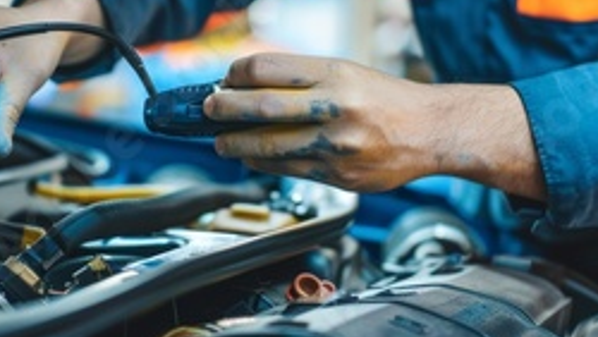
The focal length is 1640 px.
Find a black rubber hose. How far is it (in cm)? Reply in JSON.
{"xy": [113, 225], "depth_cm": 108.1}
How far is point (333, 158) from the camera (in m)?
1.01
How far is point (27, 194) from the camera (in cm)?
126.4
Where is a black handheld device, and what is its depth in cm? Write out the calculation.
Position in the image: (185, 113)
Edge pixels: (142, 108), (257, 125)
Size in the image = √((257 - 142)² + (125 - 108)²) = 116 px
Real size ≈ 7.3 cm
Depth = focal length · real size / size in the image = 1640 · 7.3 / 116 = 103.2 cm
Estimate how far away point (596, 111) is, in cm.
102.8
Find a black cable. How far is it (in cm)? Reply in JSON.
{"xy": [72, 29], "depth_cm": 105.0}
